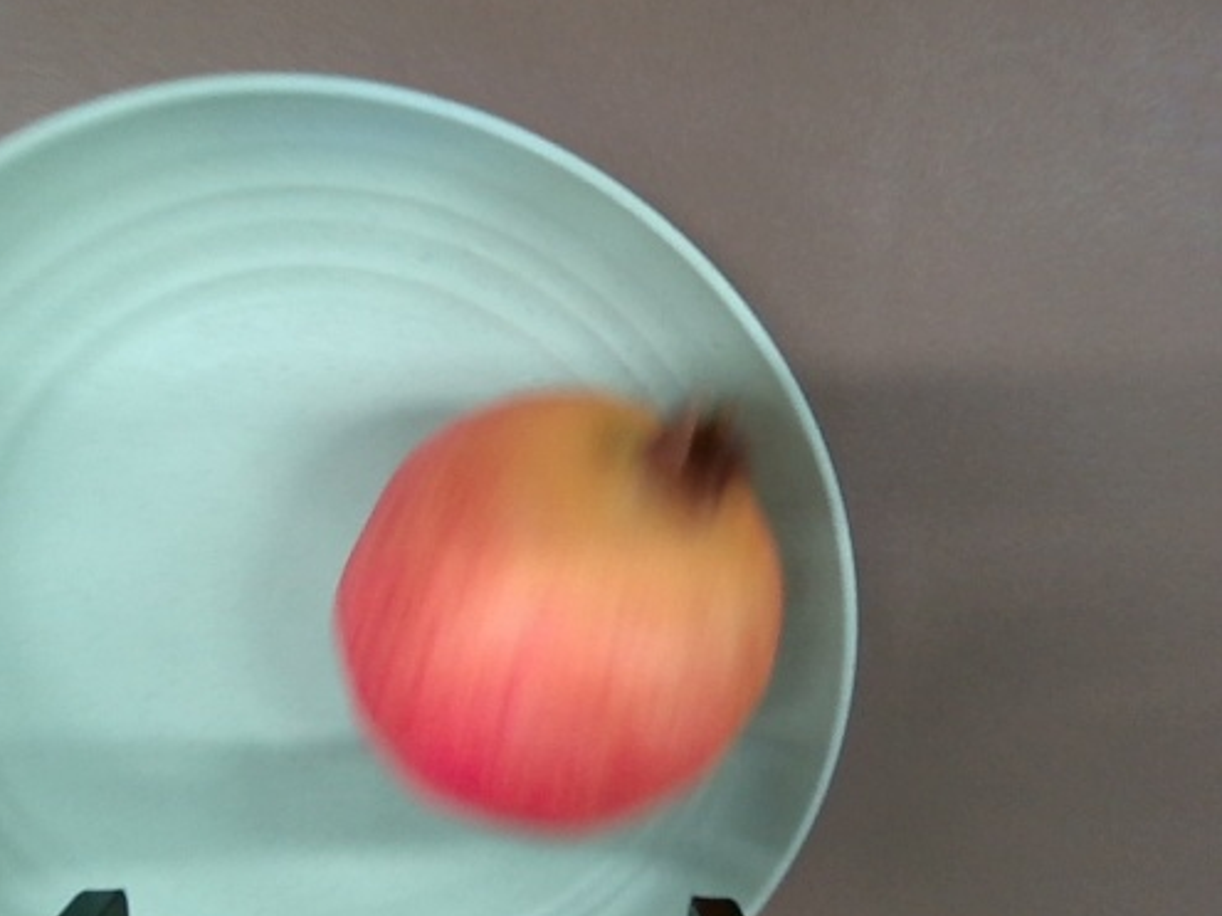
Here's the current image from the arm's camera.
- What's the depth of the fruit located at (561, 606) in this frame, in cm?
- 15.6 cm
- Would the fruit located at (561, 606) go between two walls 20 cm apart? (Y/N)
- Y
